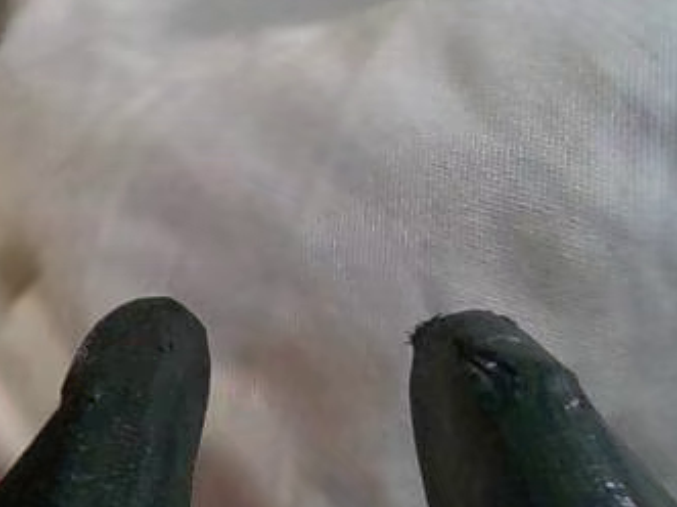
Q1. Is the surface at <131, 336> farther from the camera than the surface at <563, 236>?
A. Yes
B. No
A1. B. No

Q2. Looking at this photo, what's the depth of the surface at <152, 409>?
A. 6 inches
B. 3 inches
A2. B. 3 inches

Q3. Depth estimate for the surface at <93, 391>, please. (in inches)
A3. 3 inches

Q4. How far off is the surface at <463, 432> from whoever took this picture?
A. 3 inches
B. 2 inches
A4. A. 3 inches

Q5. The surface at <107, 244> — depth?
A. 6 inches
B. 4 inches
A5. A. 6 inches

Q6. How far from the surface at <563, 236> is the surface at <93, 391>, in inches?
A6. 3 inches

